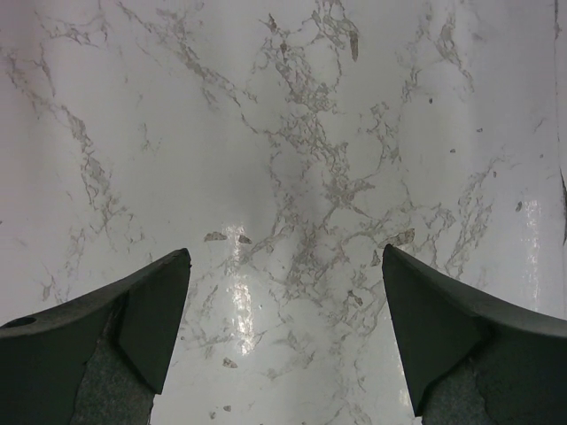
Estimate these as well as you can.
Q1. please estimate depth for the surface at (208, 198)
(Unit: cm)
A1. about 24.3 cm

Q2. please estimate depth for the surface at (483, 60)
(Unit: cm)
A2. about 23.3 cm

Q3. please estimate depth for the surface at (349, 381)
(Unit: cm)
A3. about 24.5 cm

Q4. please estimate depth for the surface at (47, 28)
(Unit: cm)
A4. about 24.1 cm

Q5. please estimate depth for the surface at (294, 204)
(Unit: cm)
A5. about 24.1 cm

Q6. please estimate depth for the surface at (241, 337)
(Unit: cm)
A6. about 24.7 cm

